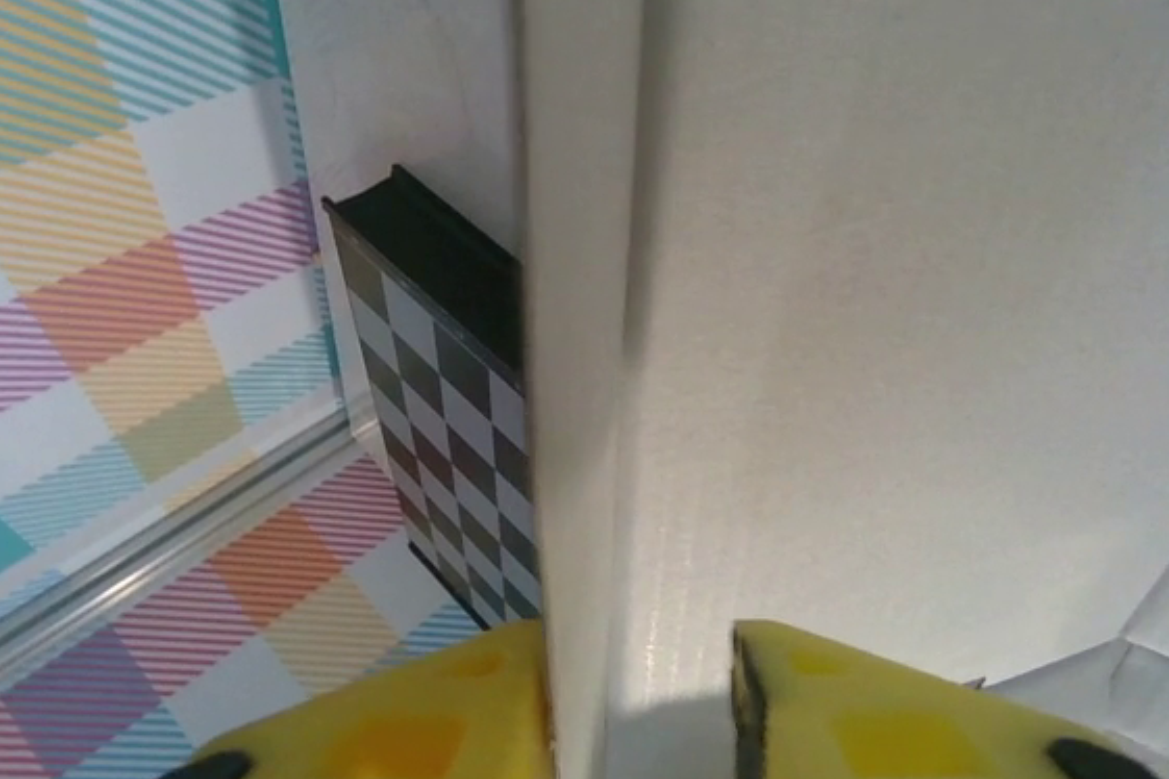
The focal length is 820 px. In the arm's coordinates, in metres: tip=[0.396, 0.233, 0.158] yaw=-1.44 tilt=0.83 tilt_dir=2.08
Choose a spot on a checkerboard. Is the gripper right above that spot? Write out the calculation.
Checkerboard: pixel (449, 400)
Going straight down, the gripper lands at: (1142, 188)
Gap right in the image: about -0.239 m
Gap up in the image: about -0.202 m
Image right, in the arm's axes = (cos(yaw), sin(yaw)) = (cos(-1.44), sin(-1.44)) = (0.130, -0.991)
Image up, in the arm's axes = (-sin(yaw), cos(yaw)) = (0.991, 0.130)
Move = gap right * image right + gap up * image up = -0.239 * (0.130, -0.991) + (-0.202) * (0.991, 0.130) = (-0.231, 0.211) m
New position = tip + move = (0.396, 0.233) + (-0.231, 0.211) = (0.165, 0.444) m
Distance to move = sqrt((-0.231)^2 + 0.211^2) = 0.313 m
Lined up (within 0.02 m)? 0.313 >= 0.02, so no
